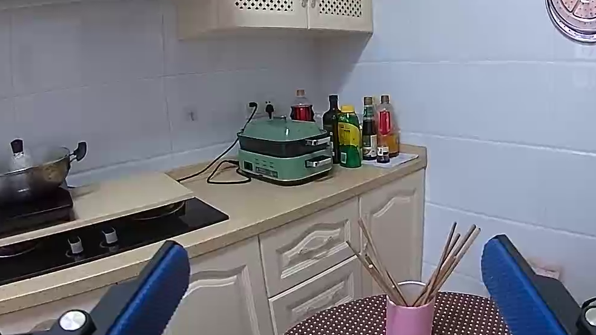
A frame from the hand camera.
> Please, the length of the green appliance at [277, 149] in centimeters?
35.2
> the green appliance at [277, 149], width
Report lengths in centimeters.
23.6
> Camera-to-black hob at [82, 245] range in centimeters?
75.9
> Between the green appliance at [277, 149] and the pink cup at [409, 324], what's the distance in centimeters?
81.1
